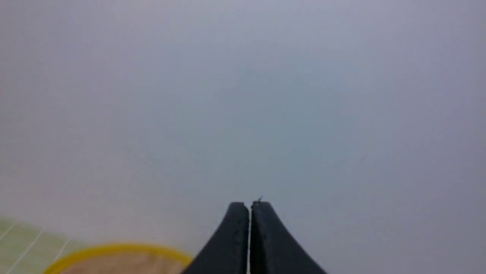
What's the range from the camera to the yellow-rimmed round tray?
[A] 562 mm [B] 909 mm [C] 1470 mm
[A]
